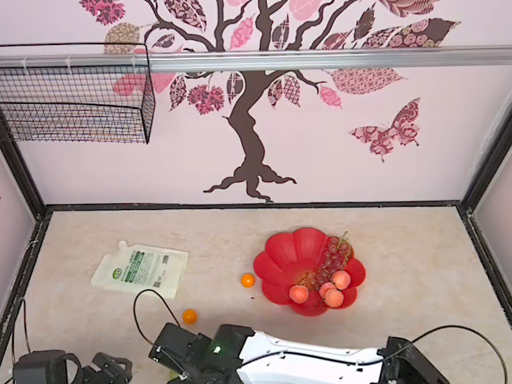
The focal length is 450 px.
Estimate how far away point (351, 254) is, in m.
1.067
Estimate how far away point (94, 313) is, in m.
1.041
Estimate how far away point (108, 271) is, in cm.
109.0
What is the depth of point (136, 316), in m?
0.663
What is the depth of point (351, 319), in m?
1.007
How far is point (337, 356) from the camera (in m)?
0.536
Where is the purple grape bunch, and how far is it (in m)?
(338, 251), 1.058 m
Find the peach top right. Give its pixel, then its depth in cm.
(341, 279), 103.1 cm
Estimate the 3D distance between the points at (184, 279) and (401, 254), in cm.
54.7
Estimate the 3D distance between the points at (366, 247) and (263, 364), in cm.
67.2
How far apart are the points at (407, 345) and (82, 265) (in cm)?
83.6
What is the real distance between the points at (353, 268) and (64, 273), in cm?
69.0
